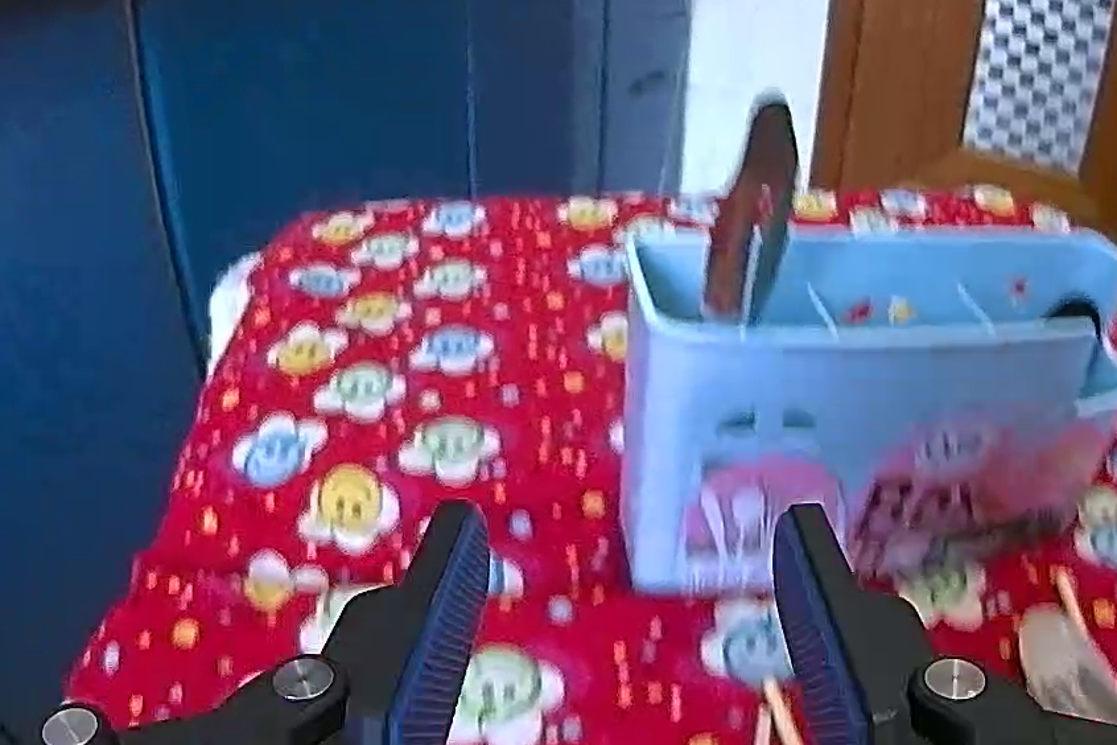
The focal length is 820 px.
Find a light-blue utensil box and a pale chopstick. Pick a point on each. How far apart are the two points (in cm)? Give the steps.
Light-blue utensil box: pixel (902, 387), depth ~ 23.4 cm
Pale chopstick: pixel (777, 703), depth ~ 23.1 cm
Offset across the image ~ 10.5 cm
Depth offset = 23.4 - 23.1 = 0.3 cm
Straight-line distance = sqrt(offset across the image**2 + depth offset**2) = sqrt(10.5**2 + 0.3**2) = 10.5 cm
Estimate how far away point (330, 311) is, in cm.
41.4
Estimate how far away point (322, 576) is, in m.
0.28
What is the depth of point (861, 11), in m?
1.49
